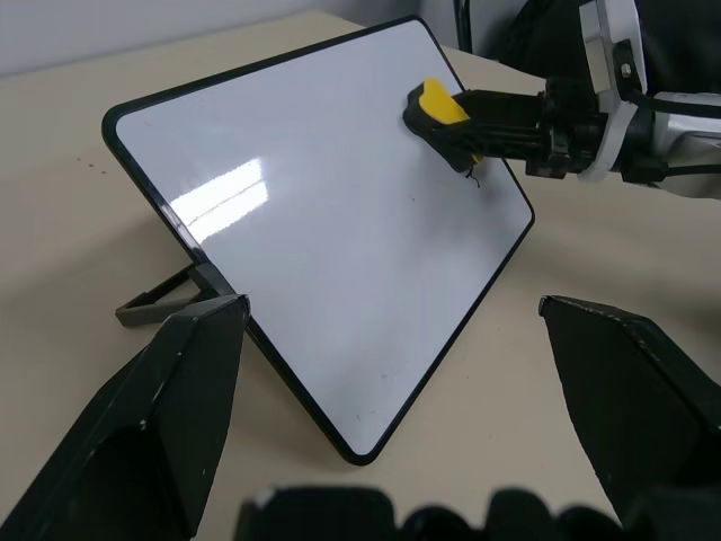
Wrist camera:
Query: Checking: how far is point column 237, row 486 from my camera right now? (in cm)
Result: 14.7 centimeters
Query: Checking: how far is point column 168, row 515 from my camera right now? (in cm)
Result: 6.3 centimeters
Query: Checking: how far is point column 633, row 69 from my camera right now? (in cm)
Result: 19.3 centimeters
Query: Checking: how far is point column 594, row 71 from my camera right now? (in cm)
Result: 20.9 centimeters
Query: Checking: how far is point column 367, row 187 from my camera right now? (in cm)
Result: 20.6 centimeters
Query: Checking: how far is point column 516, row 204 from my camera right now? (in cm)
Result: 30.0 centimeters
